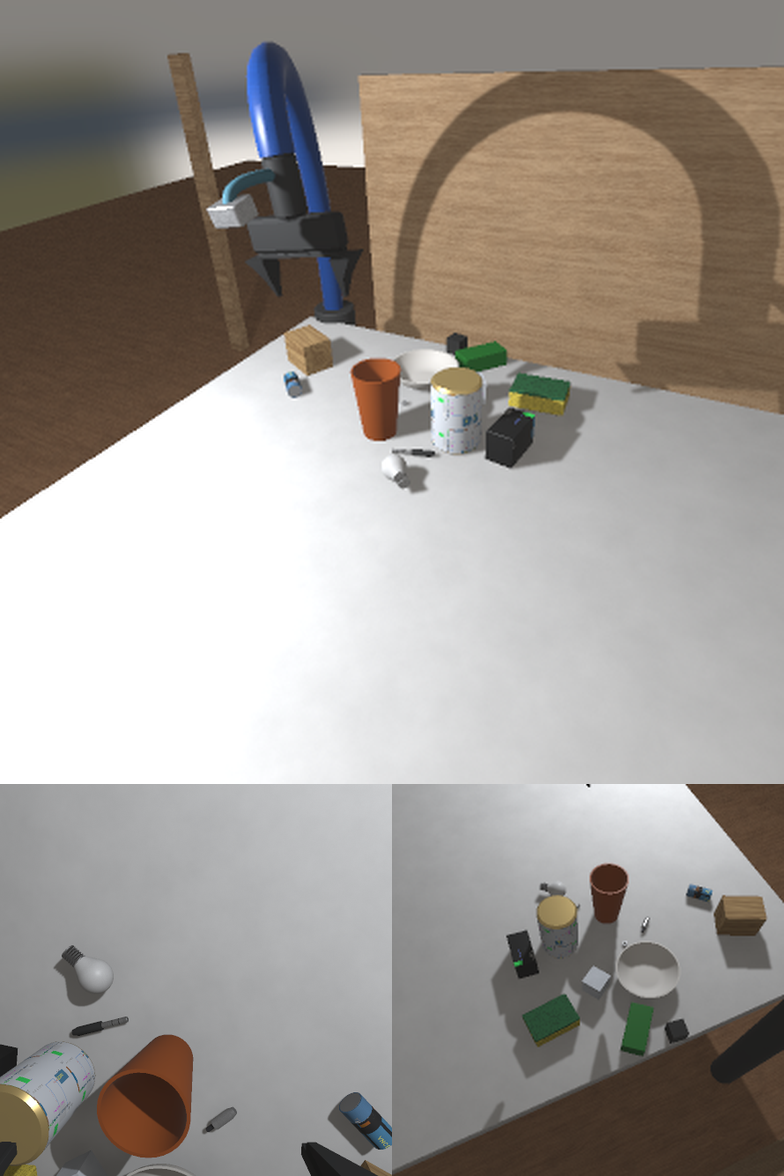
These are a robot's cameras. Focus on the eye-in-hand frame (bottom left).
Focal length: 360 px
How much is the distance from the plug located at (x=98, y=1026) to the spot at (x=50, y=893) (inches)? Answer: 5.8 in
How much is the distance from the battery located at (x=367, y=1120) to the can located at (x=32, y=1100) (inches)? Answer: 11.9 in
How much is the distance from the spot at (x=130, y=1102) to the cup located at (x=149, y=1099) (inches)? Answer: 1.0 in
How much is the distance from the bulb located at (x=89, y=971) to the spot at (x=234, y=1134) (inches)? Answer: 9.2 in
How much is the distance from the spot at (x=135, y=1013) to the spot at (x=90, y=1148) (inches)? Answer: 6.8 in
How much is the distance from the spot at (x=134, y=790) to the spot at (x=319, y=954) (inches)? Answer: 9.3 in
